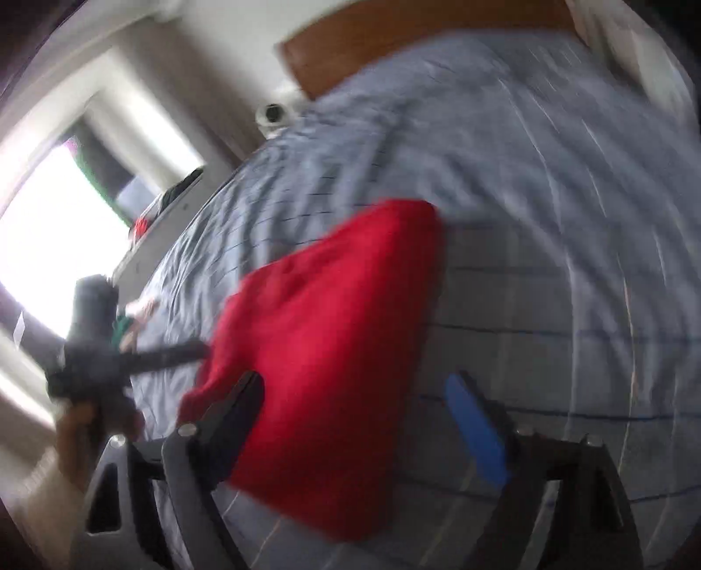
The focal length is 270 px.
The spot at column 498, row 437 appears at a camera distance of 0.066 metres.
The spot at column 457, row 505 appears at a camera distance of 0.098 metres.
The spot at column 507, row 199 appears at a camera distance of 0.199 metres.
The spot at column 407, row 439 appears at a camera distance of 0.135 metres.
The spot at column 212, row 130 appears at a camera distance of 1.620 metres.
